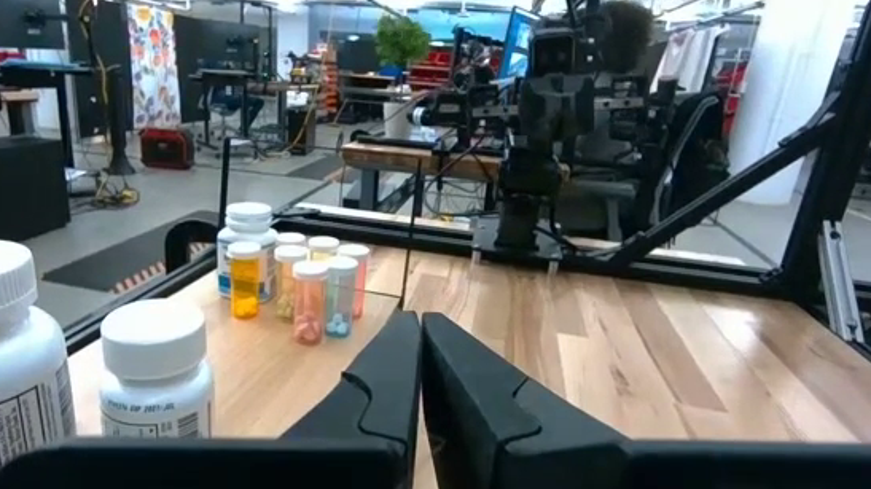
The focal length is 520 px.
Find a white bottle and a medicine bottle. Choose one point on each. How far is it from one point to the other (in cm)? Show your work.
White bottle: at (156, 381), depth: about 23.9 cm
Medicine bottle: at (308, 269), depth: about 39.5 cm
Offset in the image plane: about 6.7 cm
Depth offset = 39.5 - 23.9 = 15.6 cm
Distance = sqrt(offset in the image plane^2 + depth offset^2) = sqrt(6.7^2 + 15.6^2) = 17.0 cm
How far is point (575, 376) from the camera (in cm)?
47.6
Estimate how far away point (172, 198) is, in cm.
407.3
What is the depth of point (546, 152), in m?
0.683
